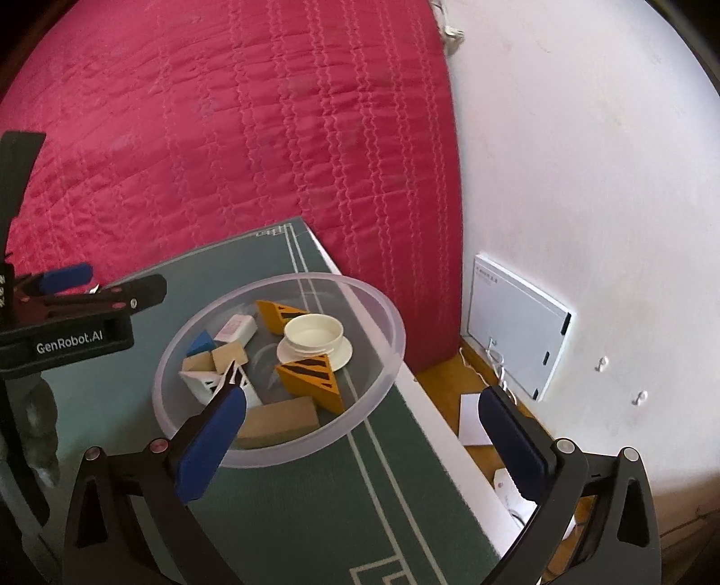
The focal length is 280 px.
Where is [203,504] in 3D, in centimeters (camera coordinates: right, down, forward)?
(-10.8, 13.7, 13.1)

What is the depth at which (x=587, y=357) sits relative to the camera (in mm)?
499

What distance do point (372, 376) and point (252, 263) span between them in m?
0.336

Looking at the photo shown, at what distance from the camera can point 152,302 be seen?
0.437 ft

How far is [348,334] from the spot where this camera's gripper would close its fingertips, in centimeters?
14.1

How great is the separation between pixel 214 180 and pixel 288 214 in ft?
0.706

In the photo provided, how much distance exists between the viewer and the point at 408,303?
0.908m

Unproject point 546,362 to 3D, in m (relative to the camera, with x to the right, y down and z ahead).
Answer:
(0.517, 0.161, 0.637)

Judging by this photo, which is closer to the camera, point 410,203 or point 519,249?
point 519,249

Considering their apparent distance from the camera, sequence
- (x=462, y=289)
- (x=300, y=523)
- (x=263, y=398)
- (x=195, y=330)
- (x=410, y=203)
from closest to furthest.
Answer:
1. (x=300, y=523)
2. (x=263, y=398)
3. (x=195, y=330)
4. (x=410, y=203)
5. (x=462, y=289)

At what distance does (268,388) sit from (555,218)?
26.12 inches

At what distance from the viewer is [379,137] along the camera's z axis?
2.088 ft

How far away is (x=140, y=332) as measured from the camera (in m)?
0.321

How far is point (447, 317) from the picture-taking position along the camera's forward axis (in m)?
1.011

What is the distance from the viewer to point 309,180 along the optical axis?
644 mm

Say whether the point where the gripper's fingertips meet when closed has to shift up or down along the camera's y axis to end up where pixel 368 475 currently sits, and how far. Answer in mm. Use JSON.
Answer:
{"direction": "down", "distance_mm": 71}

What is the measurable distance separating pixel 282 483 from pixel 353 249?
66.3cm

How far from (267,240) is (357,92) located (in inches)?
17.62

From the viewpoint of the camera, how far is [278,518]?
127 millimetres

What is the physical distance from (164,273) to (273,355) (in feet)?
1.493

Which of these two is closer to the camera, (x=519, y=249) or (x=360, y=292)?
(x=360, y=292)

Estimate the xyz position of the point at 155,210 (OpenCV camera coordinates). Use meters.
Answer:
(-0.521, -0.238, 0.536)

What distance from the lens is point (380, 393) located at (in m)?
0.165

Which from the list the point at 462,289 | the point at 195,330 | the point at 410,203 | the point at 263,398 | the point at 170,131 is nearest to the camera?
the point at 263,398

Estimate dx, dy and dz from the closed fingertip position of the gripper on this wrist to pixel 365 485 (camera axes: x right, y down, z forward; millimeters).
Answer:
(2, 75, 16)

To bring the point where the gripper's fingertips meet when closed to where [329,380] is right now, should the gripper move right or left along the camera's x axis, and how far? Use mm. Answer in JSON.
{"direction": "left", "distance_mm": 22}

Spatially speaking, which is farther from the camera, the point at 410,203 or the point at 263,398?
the point at 410,203
